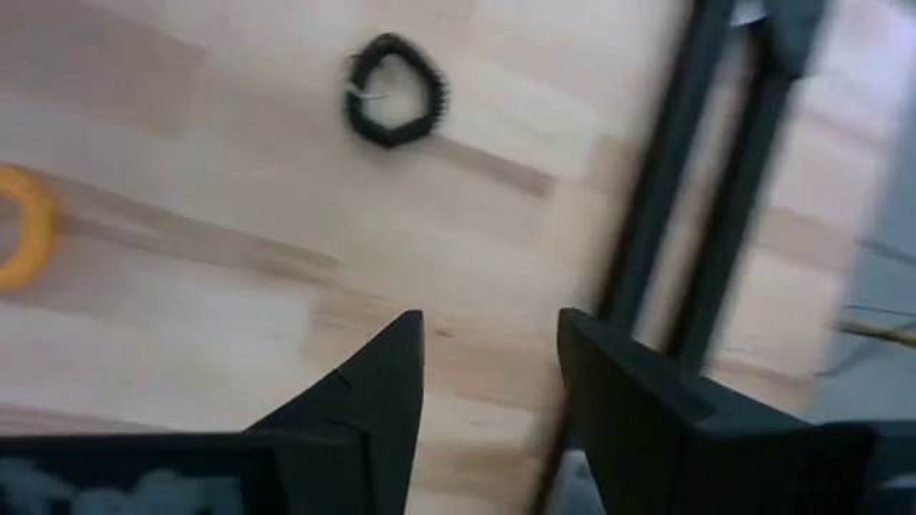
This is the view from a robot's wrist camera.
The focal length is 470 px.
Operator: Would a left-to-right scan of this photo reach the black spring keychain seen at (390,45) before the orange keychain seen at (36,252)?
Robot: no
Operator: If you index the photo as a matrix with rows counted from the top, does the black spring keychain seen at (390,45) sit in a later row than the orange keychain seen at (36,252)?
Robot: no
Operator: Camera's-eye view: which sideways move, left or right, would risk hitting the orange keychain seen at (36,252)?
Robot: left
